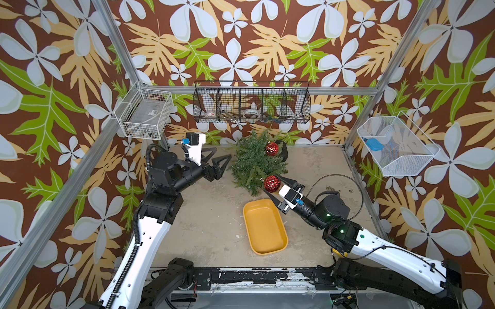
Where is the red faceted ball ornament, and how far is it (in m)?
(272, 149), 0.725 m
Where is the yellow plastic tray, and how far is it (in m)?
(259, 216), 0.916 m
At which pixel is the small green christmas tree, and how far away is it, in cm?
(258, 152), 75.2 cm
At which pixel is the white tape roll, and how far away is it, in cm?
(249, 112), 100.5 cm
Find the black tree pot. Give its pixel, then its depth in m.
(284, 150), 1.136 m
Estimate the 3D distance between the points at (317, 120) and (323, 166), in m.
0.281
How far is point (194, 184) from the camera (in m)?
1.046
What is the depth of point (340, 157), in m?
1.183
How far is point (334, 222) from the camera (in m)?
0.496
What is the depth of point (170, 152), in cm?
47.7
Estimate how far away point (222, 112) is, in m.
1.003
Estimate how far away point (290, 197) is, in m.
0.476
